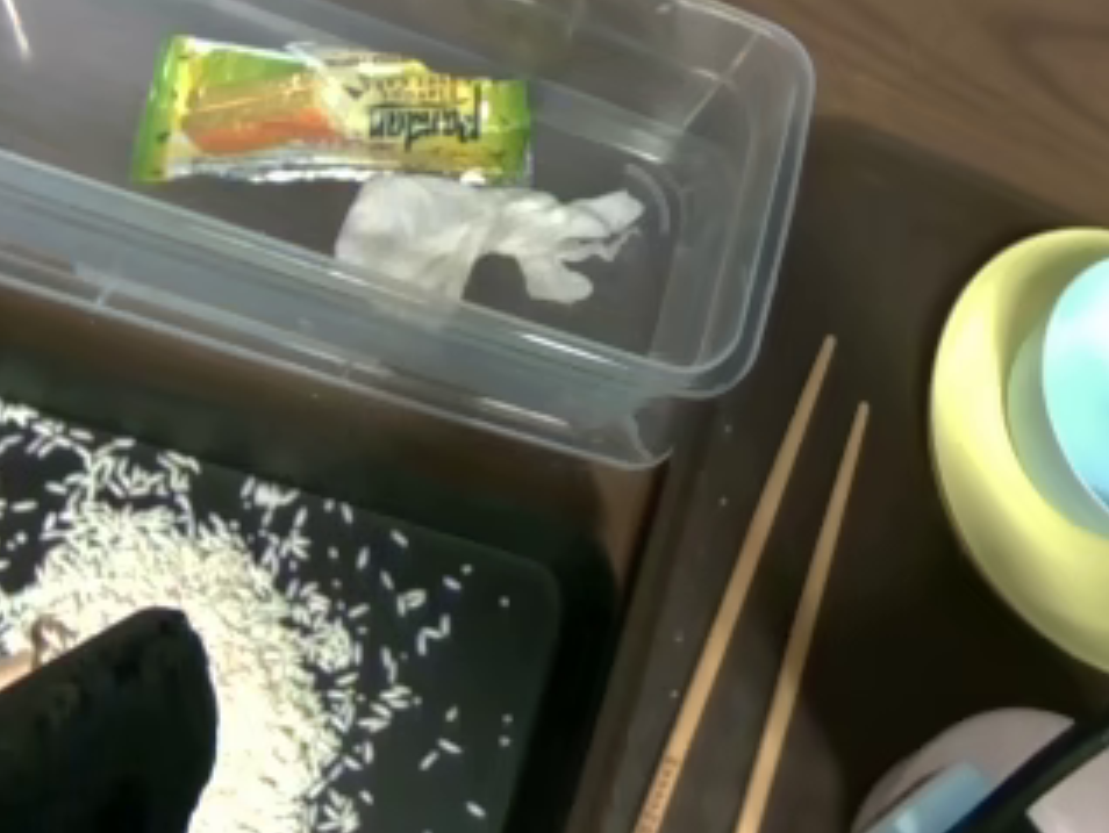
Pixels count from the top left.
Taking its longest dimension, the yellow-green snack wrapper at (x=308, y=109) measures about 132 mm.
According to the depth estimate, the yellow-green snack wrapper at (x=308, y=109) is 408 mm from the camera.
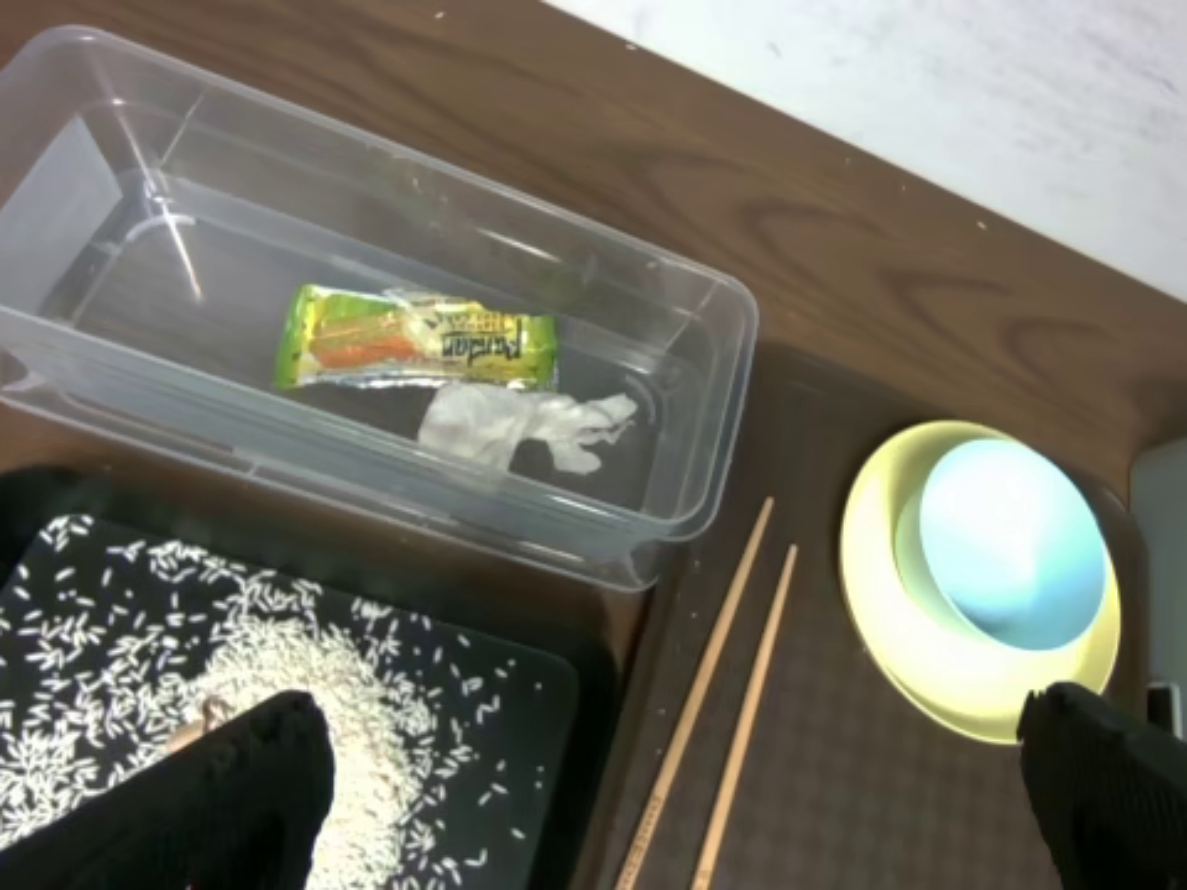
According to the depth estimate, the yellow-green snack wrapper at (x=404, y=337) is 408 mm from the camera.
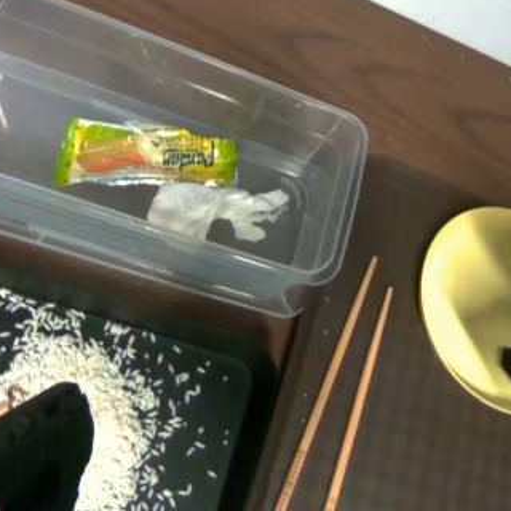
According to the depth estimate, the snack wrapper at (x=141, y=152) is 410 mm from the camera.
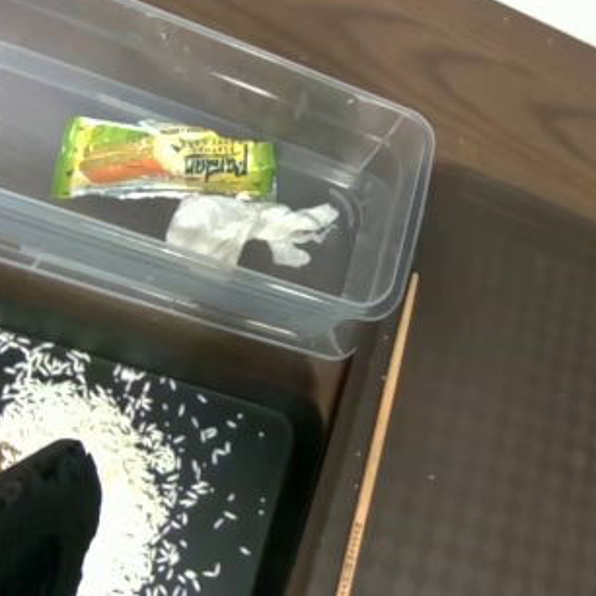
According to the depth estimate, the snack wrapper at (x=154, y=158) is 409 mm from the camera.
